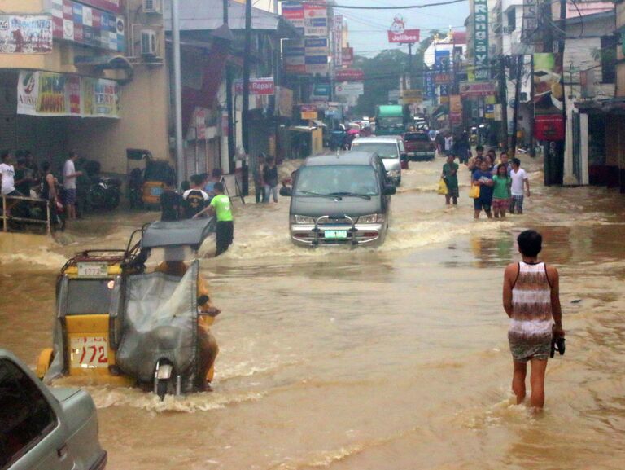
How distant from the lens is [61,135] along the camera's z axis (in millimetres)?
27188

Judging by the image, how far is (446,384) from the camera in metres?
8.95

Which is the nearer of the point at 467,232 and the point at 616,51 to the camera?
the point at 467,232

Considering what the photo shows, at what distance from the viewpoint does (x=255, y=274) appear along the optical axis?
1588cm

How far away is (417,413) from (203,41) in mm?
31311

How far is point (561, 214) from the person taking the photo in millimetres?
24828

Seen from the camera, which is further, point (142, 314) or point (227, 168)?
point (227, 168)

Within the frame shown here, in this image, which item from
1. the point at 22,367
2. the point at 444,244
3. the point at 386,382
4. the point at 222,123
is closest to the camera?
the point at 22,367

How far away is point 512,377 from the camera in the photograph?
8930mm

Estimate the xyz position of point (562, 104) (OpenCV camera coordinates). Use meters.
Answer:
(7.76, -4.04, 30.58)

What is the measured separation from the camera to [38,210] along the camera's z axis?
62.2 ft

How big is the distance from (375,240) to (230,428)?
1028 cm

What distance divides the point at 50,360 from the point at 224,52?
75.8 ft

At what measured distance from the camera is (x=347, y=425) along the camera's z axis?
760 centimetres

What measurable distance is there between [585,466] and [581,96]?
28114 mm

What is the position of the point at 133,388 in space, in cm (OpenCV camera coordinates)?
(-147, 127, 812)

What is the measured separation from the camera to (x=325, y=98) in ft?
230

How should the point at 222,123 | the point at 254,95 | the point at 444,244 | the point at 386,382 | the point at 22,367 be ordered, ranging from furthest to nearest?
the point at 254,95 > the point at 222,123 > the point at 444,244 > the point at 386,382 > the point at 22,367

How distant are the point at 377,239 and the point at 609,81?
2088 cm

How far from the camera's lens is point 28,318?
490 inches

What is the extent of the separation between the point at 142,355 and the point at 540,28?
106 ft

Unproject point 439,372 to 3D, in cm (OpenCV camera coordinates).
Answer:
(120, 130, 936)

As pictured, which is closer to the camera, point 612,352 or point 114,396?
point 114,396
